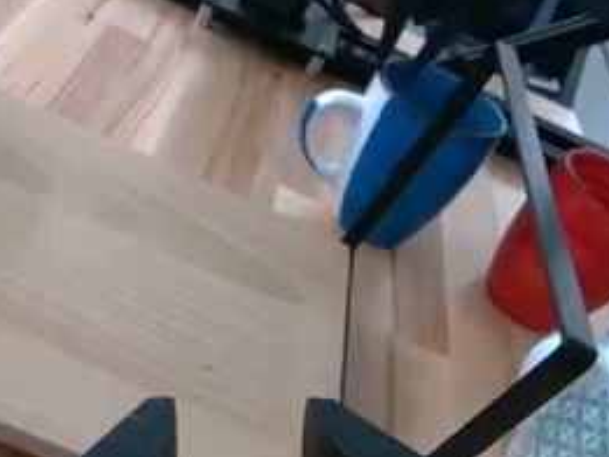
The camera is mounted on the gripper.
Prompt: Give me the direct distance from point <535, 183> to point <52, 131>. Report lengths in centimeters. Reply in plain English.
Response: The estimated distance from point <52, 131> to point <535, 183> is 25.1 centimeters.

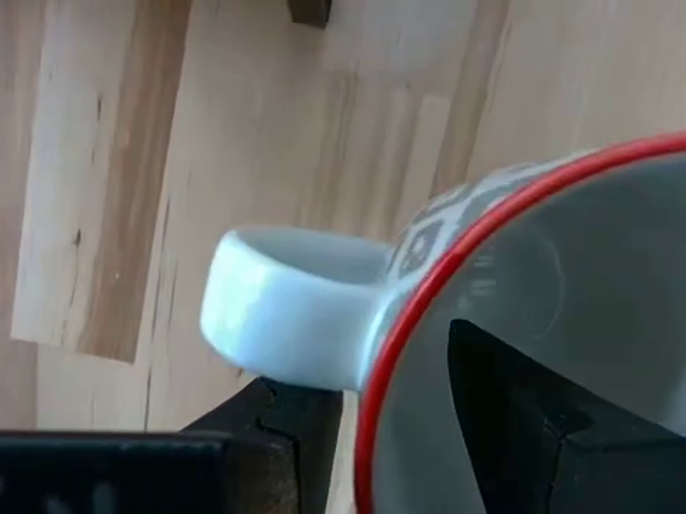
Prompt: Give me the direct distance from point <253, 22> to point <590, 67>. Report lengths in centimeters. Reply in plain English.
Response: The estimated distance from point <590, 67> to point <253, 22> is 11.1 centimeters.

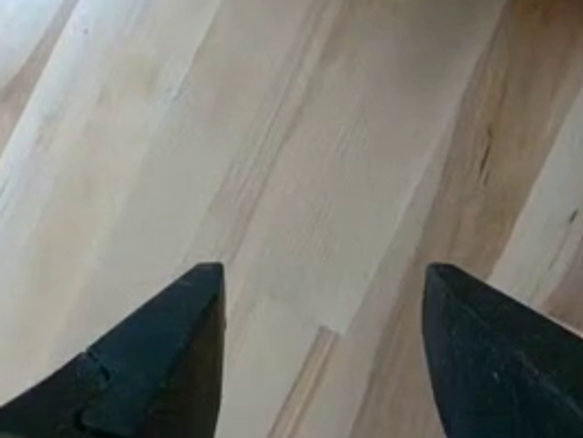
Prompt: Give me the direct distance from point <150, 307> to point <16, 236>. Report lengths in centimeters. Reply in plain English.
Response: The estimated distance from point <16, 236> to point <150, 307> is 32.6 centimeters.

